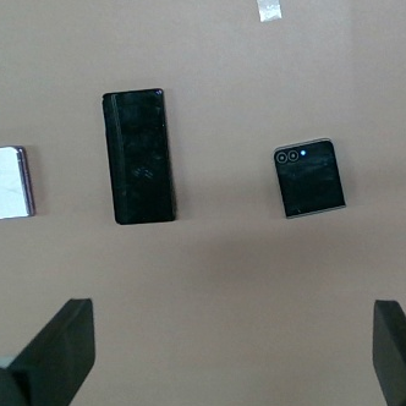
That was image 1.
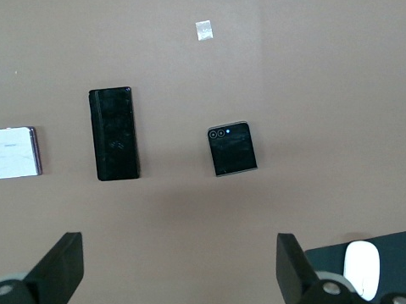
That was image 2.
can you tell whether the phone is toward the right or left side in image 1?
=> Left.
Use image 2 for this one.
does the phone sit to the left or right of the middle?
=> Left.
